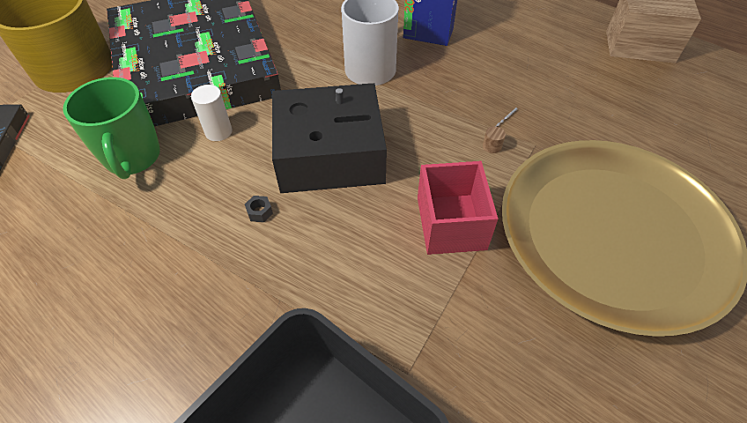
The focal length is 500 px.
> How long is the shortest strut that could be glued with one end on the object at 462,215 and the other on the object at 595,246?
16 millimetres
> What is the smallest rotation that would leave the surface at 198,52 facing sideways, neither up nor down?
90 degrees
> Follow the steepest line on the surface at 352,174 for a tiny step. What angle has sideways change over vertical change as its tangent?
0 degrees
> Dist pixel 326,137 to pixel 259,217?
112 millimetres
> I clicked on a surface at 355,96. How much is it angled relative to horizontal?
0 degrees
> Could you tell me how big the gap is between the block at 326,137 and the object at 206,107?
59 millimetres
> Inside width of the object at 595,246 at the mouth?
234 millimetres
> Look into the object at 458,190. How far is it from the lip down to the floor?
52 millimetres
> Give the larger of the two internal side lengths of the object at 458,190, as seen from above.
66 millimetres
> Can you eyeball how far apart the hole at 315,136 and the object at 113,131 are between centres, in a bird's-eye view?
231 millimetres
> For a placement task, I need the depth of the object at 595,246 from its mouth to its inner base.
16 millimetres
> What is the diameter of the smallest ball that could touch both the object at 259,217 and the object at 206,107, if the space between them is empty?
112 millimetres
